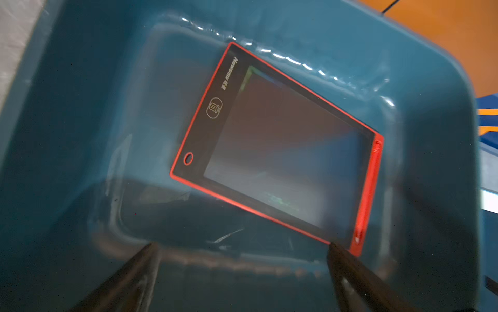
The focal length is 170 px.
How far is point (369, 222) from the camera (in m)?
0.21
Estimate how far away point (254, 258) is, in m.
0.17
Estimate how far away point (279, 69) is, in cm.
19.0
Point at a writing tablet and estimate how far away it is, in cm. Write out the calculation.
Pixel: (282, 146)
Opposite edges: (262, 216), (316, 94)
Apparent span = sqrt((316 - 262)**2 + (216 - 94)**2) = 133 px
Physical span ~ 14.1 cm
Depth = focal length * physical span / apparent span = 170 * 14.1 / 133 = 18.0 cm
